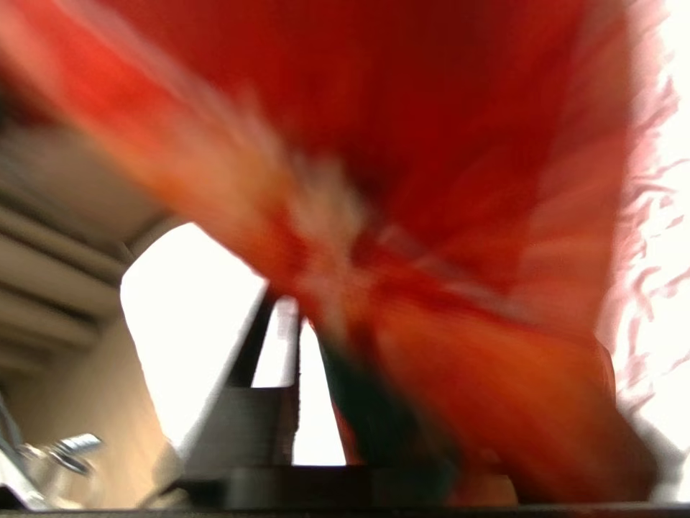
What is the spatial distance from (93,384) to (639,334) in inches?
64.27

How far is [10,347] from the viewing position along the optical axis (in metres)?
1.44

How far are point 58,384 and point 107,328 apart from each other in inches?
9.98

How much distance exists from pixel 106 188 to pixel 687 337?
158.1 centimetres

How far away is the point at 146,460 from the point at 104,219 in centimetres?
78.6

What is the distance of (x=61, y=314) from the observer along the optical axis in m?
1.49

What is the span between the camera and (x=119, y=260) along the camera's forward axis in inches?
64.17

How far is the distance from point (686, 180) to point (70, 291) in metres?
1.61

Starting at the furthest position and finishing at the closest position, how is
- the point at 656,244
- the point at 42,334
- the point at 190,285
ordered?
the point at 42,334, the point at 190,285, the point at 656,244

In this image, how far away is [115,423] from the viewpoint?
1.48 m

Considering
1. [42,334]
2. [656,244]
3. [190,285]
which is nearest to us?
[656,244]

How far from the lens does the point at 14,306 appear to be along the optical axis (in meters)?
1.35

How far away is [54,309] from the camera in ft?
4.82

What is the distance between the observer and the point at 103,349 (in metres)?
1.63

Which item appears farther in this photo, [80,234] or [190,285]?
[80,234]

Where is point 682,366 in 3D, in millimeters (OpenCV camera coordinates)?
(399, 127, 535)

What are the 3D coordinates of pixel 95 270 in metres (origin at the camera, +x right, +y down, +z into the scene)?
(-0.845, 0.040, 1.552)

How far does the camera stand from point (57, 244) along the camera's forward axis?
1409 millimetres

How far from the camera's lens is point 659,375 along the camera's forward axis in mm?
540

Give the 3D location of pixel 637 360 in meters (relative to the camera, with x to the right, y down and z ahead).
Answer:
(0.357, 0.124, 0.554)

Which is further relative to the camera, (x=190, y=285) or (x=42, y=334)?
(x=42, y=334)

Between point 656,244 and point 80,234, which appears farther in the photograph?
point 80,234

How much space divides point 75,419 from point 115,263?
53.6cm
